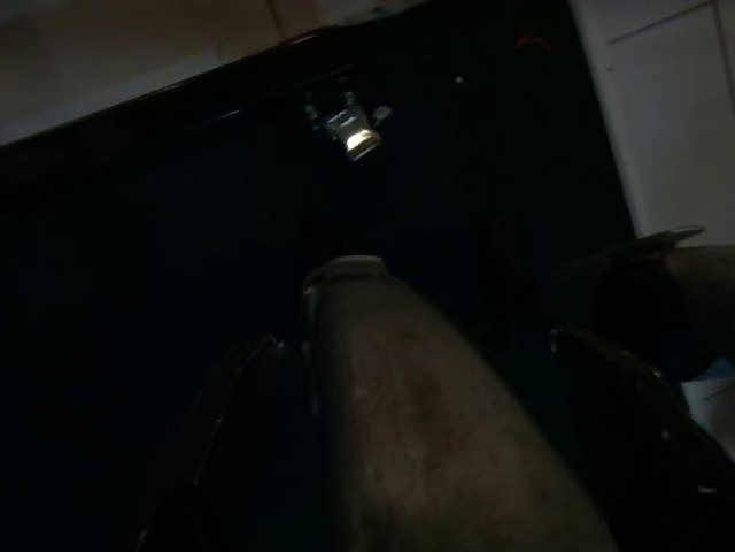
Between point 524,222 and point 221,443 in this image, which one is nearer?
point 221,443

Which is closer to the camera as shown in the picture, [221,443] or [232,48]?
[221,443]

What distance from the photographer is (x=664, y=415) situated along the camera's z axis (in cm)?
7.5

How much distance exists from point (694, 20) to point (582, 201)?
11.15 inches

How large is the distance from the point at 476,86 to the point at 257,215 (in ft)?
1.082

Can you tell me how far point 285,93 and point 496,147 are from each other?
11.63 inches

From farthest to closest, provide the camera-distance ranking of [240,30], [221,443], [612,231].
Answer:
[612,231] → [240,30] → [221,443]

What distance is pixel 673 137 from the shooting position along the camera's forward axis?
0.651 m

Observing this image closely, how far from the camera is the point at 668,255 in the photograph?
0.292 m

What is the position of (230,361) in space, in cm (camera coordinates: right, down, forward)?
(-2.7, 1.7, 9.1)

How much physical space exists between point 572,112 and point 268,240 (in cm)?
44.5

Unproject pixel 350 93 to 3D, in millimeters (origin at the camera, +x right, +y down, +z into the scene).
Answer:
(-22, -201, 515)

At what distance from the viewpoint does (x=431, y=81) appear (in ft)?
1.971

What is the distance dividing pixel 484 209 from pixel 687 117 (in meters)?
0.319

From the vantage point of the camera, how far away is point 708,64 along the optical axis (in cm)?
64.4

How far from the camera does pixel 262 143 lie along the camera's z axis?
0.583 meters

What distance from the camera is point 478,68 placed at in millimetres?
607

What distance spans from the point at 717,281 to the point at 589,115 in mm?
449

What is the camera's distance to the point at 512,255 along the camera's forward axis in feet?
2.129

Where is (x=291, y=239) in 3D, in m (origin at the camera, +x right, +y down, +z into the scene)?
(-0.103, -0.047, 0.604)

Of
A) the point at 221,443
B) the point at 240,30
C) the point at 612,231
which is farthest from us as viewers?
the point at 612,231

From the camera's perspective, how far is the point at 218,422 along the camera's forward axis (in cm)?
7.5
